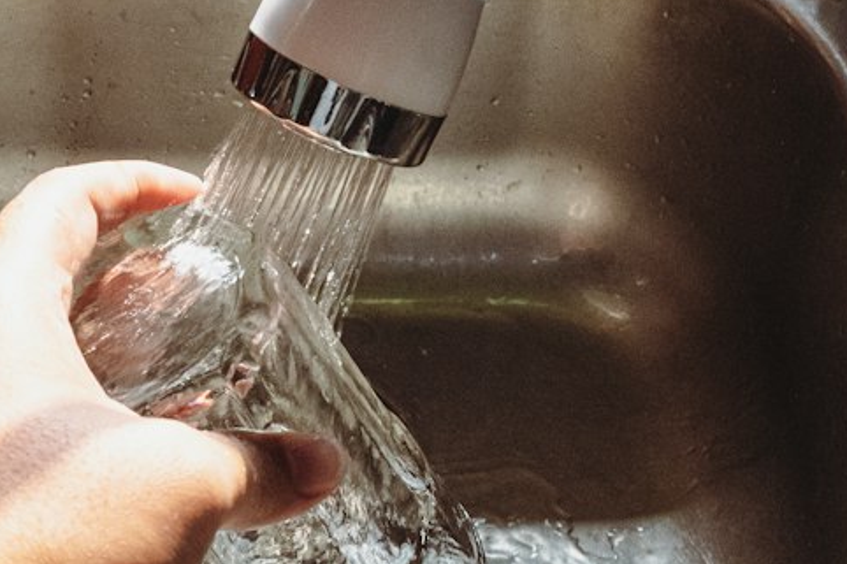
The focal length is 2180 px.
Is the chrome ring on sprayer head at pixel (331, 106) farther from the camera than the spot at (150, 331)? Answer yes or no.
no
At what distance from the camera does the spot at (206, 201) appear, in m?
0.555 m
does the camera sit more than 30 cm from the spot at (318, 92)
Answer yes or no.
yes
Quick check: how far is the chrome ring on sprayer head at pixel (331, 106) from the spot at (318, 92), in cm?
0.4 cm
